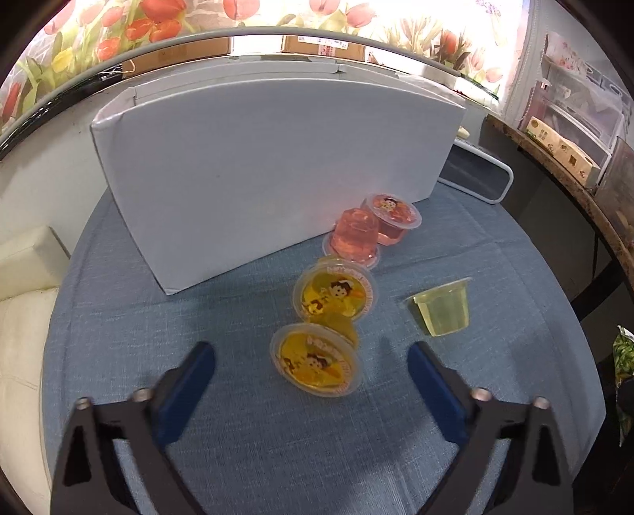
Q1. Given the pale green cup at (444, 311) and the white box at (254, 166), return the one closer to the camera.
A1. the white box

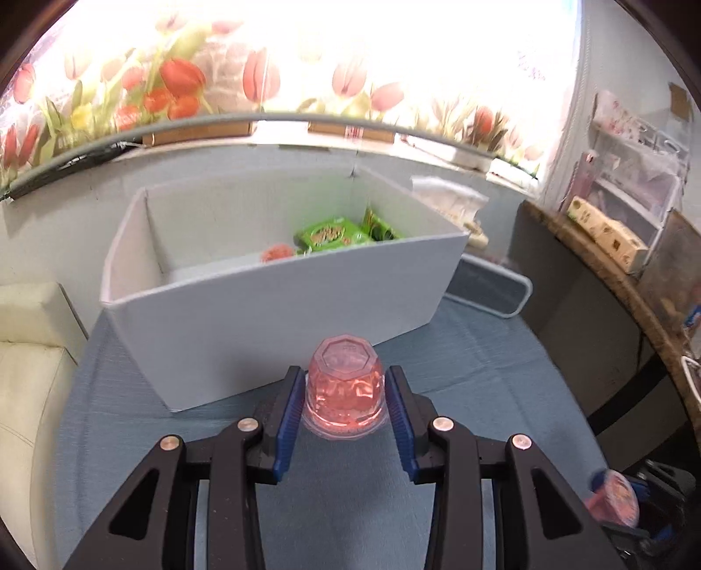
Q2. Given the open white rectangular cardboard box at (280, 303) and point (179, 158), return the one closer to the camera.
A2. the open white rectangular cardboard box at (280, 303)

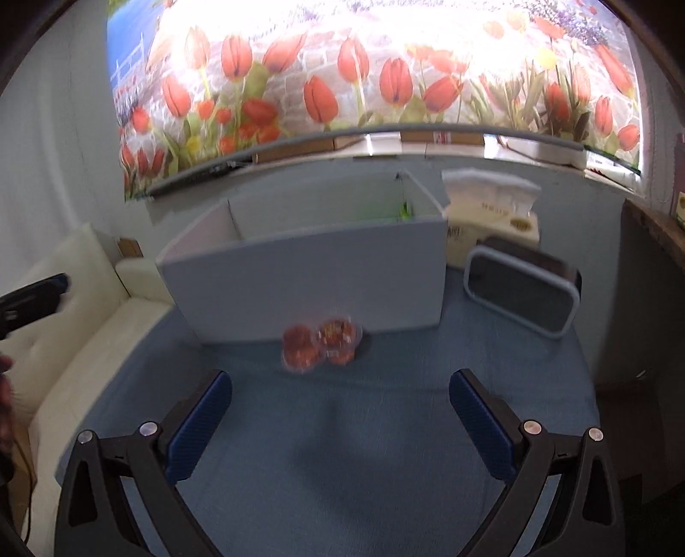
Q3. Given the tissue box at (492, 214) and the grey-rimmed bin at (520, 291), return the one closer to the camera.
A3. the grey-rimmed bin

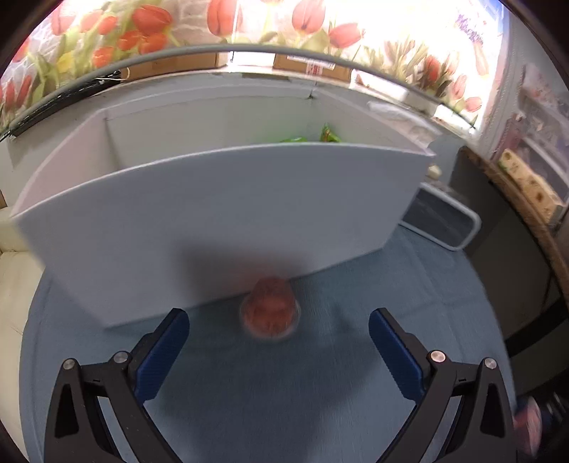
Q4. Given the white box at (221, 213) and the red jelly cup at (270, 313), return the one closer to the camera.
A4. the white box

